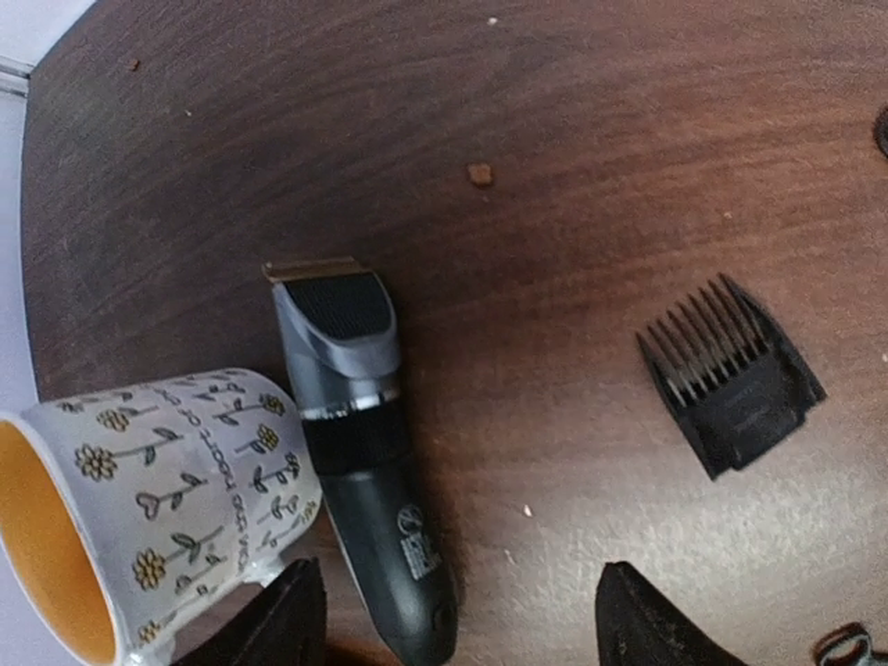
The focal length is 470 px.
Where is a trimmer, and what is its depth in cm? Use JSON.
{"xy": [358, 458], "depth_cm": 15.2}
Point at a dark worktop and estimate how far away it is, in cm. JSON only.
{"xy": [583, 167], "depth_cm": 16.0}
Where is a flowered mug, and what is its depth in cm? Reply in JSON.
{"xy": [153, 514], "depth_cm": 10.7}
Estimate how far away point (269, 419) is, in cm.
17.3
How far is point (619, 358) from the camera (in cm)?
16.2
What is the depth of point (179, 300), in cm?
21.5
